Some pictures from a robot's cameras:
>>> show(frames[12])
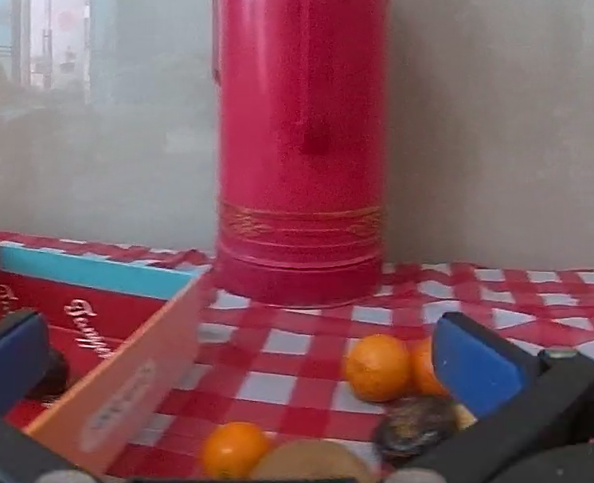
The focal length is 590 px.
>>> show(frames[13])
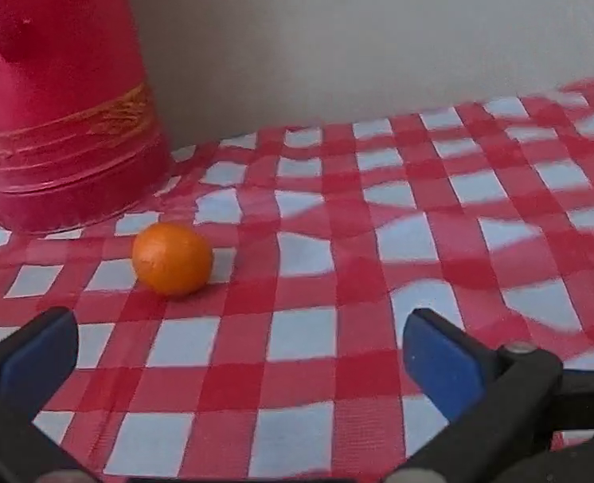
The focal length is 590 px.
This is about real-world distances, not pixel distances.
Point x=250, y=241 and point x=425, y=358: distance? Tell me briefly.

~0.200 m

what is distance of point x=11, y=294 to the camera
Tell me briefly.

Roughly 0.302 m from the viewpoint.

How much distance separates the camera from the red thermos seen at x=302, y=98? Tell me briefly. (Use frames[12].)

Close to 0.383 m.

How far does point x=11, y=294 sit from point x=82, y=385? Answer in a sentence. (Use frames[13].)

I'd say 0.103 m.

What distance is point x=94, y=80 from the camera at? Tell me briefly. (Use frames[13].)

About 0.340 m from the camera.

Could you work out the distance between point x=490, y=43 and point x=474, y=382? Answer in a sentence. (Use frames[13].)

That's roughly 0.395 m.

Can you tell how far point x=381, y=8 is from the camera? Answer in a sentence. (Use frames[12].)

I'd estimate 0.414 m.

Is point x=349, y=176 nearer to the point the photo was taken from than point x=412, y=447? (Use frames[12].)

Nope.

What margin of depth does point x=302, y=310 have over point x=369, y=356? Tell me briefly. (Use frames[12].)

By about 0.126 m.

